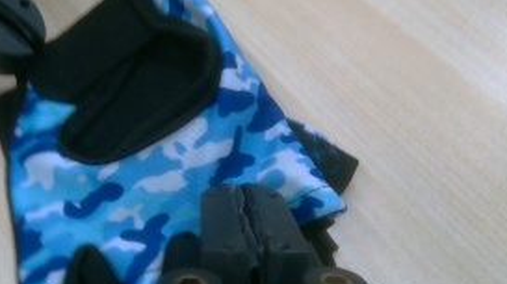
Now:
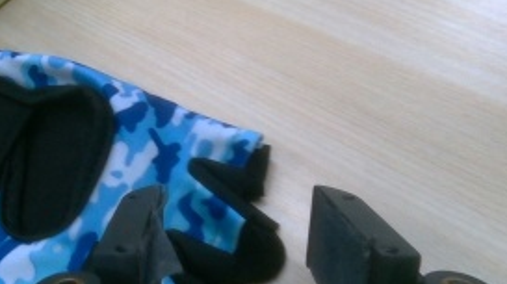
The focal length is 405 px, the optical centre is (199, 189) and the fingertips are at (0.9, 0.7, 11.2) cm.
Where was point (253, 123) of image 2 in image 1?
[337, 133]
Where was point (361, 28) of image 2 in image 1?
[480, 63]
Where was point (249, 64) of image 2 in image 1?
[349, 67]
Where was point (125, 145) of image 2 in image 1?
[206, 125]
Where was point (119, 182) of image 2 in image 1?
[176, 158]
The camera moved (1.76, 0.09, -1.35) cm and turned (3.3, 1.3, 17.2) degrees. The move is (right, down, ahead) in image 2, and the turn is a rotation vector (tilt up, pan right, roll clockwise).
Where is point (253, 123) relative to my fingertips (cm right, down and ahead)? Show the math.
Match in image 1: (337, 133)
Lens distortion: small
Corrected for the turn = (337, 133) rotated by (-3.3, -1.3, -17.2) degrees = (307, 120)
Parallax in x = 307 - 253 = 54 px
Pixels from centre = 307 - 199 = 108 px
Depth = (focal length * move right - pixels from centre * move ahead) / parallax = (405 * 1.76 - 108 * (-1.35)) / 54 = (712.8 - (-145.8)) / 54 = 858.6 / 54 = 15.9 cm
Right of the camera = (x - centre x) * depth / focal length = (253 - 199) * 15.9 / 405 = 2.1 cm
Down from the camera = (y - centre y) * depth / focal length = (123 - 189) * 15.9 / 405 = -2.6 cm
Offset = (right, down, depth) - fingertips = (2.1, -2.6, 15.9) - (0.9, 0.7, 11.2) = (1.2, -3.3, 4.7) cm
Would the fingertips close on that exact spot? no
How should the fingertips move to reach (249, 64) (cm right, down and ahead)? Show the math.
Match in image 1: (349, 67)
Lens distortion: small
Corrected for the turn = (349, 67) rotated by (-3.3, -1.3, -17.2) degrees = (298, 56)
Parallax in x = 298 - 249 = 49 px
Pixels from centre = 298 - 199 = 99 px
Depth = (focal length * move right - pixels from centre * move ahead) / parallax = (405 * 1.76 - 99 * (-1.35)) / 49 = (712.8 - (-133.65)) / 49 = 846.45 / 49 = 17.3 cm
Right of the camera = (x - centre x) * depth / focal length = (249 - 199) * 17.3 / 405 = 2.1 cm
Down from the camera = (y - centre y) * depth / focal length = (64 - 189) * 17.3 / 405 = -5.3 cm
Offset = (right, down, depth) - fingertips = (2.1, -5.3, 17.3) - (0.9, 0.7, 11.2) = (1.2, -6.0, 6.1) cm
Would the fingertips close on that exact spot? no
